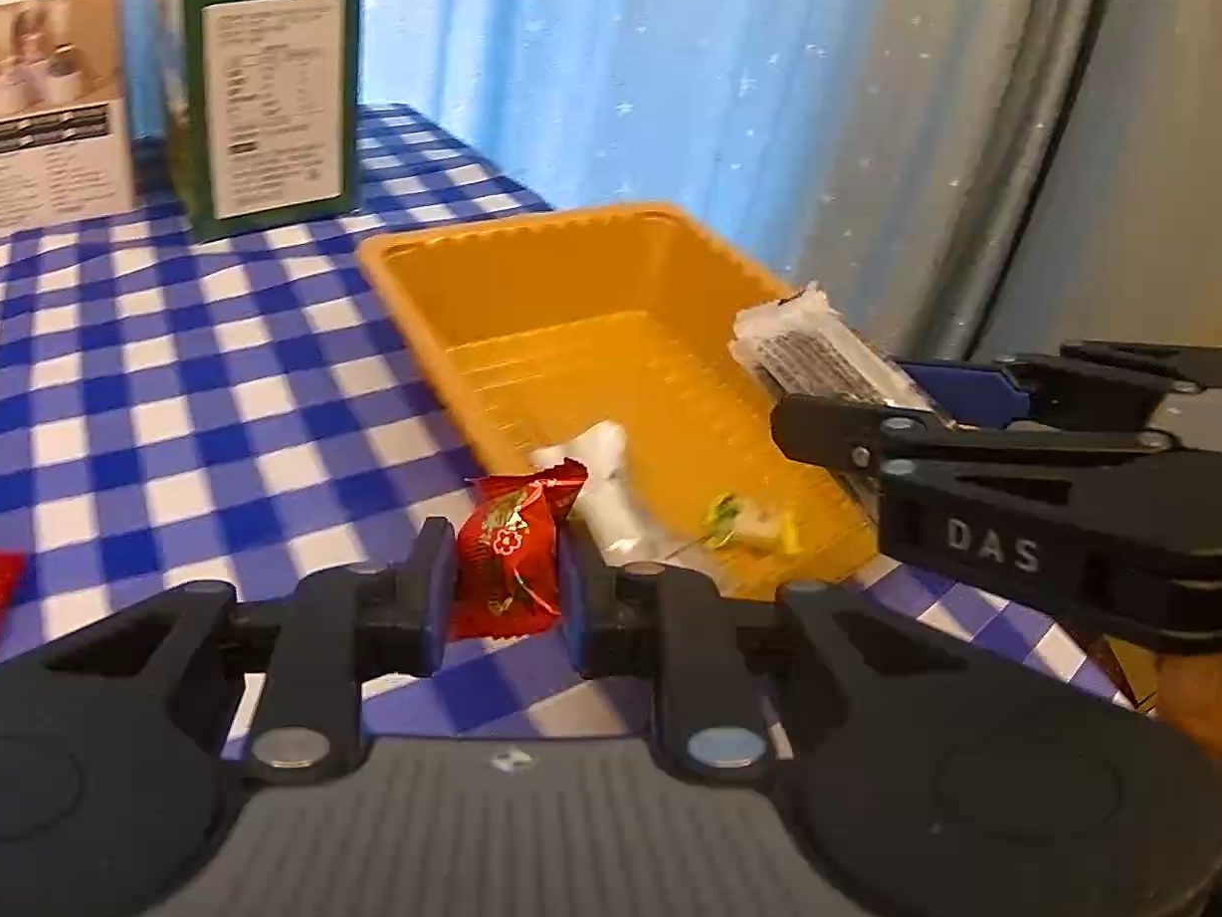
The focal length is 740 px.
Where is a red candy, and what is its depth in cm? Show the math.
Position in the image: (509, 535)
Endpoints: (497, 638), (528, 476)
Size in pixels = √((528 − 497)² + (638 − 476)²) = 165 px
Real size ≈ 3.4 cm
Depth = focal length × real size ÷ size in pixels = 740 × 3.4 ÷ 165 = 15.2 cm
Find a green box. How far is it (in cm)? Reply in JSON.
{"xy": [256, 23], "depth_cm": 41.8}
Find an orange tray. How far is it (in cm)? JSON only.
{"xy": [542, 329], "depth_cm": 44.2}
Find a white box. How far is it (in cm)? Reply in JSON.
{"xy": [40, 72], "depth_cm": 42.3}
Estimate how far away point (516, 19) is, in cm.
80.3
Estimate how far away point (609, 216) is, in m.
0.442
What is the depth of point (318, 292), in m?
0.443
